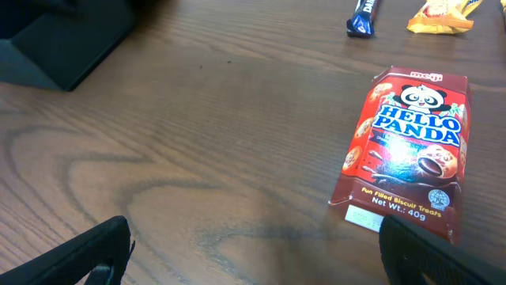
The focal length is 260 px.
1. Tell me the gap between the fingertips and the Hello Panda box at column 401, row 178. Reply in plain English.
Around 12.3 cm to the Hello Panda box at column 401, row 178.
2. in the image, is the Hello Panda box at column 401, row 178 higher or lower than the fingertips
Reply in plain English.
The Hello Panda box at column 401, row 178 is higher in the image.
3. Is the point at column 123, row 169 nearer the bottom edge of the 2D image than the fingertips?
No.
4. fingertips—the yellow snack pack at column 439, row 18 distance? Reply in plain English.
Distance is 34.1 cm.
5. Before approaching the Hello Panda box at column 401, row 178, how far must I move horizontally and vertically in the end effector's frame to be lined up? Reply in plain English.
In the gripper's own frame, pointing the fingers straight at the Hello Panda box at column 401, row 178 calls for a shift of 9.8 cm to the right and 2.0 cm down.
